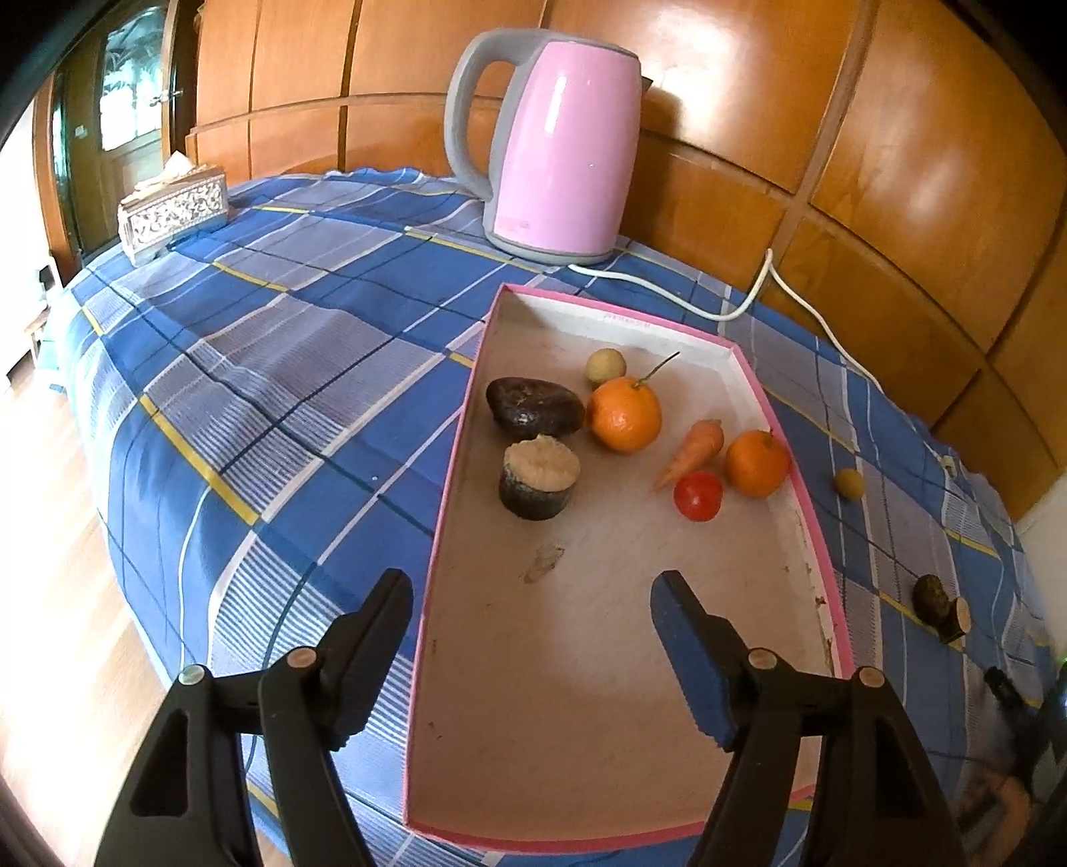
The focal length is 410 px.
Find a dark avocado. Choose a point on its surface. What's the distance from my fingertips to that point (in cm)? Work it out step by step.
Where the fingertips would meet: at (529, 571), depth: about 13.1 cm
Dark avocado: at (527, 407), depth: about 19.2 cm
Ahead = object depth - fingertip depth = 19.2 - 13.1 = 6.1 cm
Right of the fingertips: about -0.1 cm
Down from the fingertips: about -6.2 cm
Straight-line distance = sqrt(ahead^2 + right^2 + down^2) = sqrt(6.1^2 + (-0.1)^2 + (-6.2)^2) = 8.7 cm
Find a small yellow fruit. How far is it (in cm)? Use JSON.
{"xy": [605, 365], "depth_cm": 24.2}
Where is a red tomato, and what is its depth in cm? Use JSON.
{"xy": [698, 492], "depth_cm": 19.2}
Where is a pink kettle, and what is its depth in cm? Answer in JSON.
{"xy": [565, 139], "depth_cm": 28.1}
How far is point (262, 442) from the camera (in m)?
0.186
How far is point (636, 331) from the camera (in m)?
0.288
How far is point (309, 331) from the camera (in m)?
0.253
